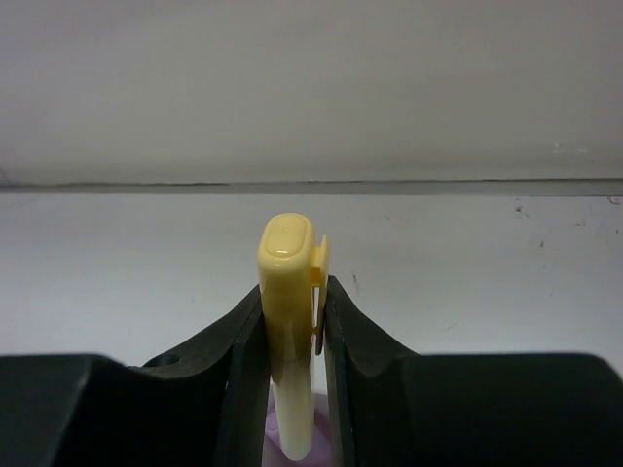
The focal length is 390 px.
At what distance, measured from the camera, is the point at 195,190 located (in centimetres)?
55.7

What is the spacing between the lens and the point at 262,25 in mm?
350

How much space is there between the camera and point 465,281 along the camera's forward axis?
349 millimetres

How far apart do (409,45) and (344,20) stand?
6.0cm

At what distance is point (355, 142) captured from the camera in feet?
1.427

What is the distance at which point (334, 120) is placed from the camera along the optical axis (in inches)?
16.41

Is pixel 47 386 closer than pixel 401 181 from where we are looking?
Yes

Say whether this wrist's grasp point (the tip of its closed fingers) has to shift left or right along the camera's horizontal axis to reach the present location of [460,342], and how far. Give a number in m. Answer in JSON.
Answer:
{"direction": "right", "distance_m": 0.127}

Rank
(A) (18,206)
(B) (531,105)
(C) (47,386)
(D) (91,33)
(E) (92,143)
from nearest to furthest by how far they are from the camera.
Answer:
(C) (47,386) → (B) (531,105) → (D) (91,33) → (E) (92,143) → (A) (18,206)

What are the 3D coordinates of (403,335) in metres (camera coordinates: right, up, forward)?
(0.079, -0.086, 0.335)

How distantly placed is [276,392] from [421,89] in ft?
1.039

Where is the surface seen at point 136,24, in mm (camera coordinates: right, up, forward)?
(-178, 213, 383)

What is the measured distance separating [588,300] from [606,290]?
0.018m

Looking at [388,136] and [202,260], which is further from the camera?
[202,260]

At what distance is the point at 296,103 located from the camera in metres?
0.412

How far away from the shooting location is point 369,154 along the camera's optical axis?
44.3cm

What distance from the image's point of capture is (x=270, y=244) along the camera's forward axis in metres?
0.104

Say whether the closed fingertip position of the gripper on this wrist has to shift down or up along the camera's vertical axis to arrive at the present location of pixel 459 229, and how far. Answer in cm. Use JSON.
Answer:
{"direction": "up", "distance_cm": 2.6}

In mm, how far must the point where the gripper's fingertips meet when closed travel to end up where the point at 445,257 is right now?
258

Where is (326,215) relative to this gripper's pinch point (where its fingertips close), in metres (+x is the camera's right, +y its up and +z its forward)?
(0.021, 0.043, 0.300)

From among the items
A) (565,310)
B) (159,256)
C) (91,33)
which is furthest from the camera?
(159,256)

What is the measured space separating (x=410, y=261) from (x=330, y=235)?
0.309 feet

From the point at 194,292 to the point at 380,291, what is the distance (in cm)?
20.9

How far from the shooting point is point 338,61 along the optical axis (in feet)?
1.181

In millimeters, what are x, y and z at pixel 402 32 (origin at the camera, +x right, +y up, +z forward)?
(75, 172, 323)

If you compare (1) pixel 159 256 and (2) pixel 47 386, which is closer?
(2) pixel 47 386

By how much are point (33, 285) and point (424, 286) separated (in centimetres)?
51.5
